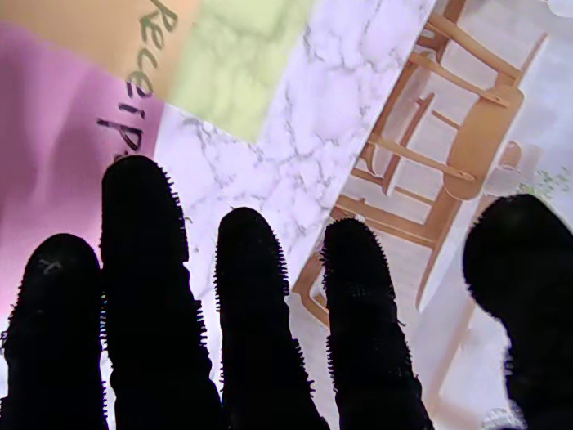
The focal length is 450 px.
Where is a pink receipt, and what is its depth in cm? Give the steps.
Location: (55, 118)
Opposite edges: (2, 313), (79, 58)
Span in pixels = √((79 - 2)² + (313 - 58)²) = 266 px
True span ≈ 9.5 cm
Distance = focal length × true span / span in pixels = 450 × 9.5 / 266 = 16.1 cm
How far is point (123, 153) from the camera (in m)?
0.181
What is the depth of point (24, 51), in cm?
13.0
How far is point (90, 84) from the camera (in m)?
0.154
